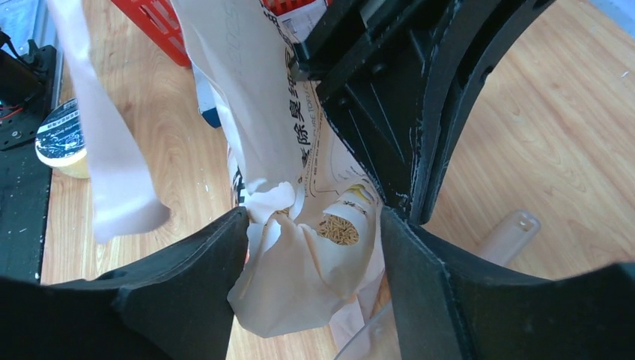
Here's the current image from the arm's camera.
Q1. Would you be wrong to say the tape roll is in neither the centre nor the left of the picture?
A1. Yes.

Q2. In a 180-degree rotated copy of this photo, is the gripper to the right of the tape roll?
A2. No.

